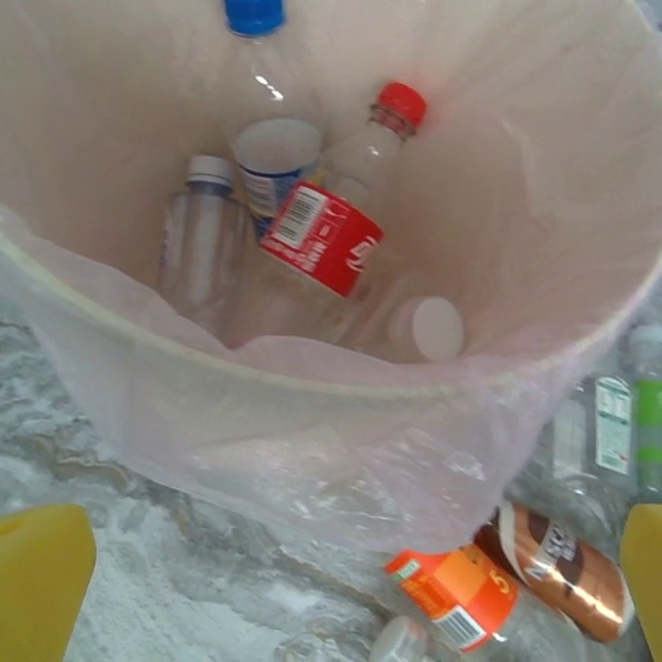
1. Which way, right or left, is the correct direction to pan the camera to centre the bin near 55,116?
left
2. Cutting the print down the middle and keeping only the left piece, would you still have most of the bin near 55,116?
yes
